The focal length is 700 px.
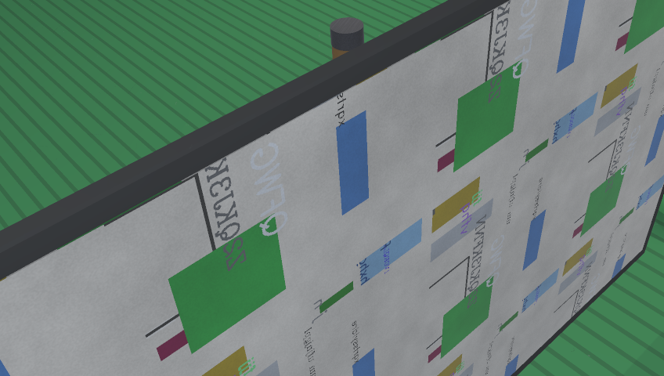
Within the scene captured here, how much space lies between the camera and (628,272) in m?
0.781

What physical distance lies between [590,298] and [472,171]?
0.291m

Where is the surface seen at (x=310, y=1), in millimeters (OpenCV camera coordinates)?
(-41, -351, 1332)

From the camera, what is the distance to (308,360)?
0.312 metres

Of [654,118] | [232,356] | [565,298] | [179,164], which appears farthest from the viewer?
[565,298]

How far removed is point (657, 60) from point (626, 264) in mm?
226

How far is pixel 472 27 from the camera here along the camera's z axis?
0.913 ft

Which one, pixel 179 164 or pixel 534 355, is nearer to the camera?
pixel 179 164

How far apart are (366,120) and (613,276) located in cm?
40.5

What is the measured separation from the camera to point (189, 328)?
9.71 inches

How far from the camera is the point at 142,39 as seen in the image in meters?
1.259

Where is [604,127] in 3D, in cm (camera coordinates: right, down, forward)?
(16.2, -3.6, 41.9)

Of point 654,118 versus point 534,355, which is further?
point 534,355

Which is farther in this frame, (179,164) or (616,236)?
(616,236)

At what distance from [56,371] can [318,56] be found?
1.005m

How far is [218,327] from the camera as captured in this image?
0.257 m

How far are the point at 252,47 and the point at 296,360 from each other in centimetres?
97.0

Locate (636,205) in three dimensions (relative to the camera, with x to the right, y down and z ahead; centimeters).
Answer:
(23.1, 1.3, 53.6)

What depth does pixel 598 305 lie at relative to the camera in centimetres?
74.9

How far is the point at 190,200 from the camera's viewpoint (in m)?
0.218

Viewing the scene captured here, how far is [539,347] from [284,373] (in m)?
0.296

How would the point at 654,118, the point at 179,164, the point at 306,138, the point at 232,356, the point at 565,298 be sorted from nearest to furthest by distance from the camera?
the point at 179,164, the point at 306,138, the point at 232,356, the point at 654,118, the point at 565,298

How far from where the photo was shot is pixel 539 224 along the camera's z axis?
42.1 centimetres
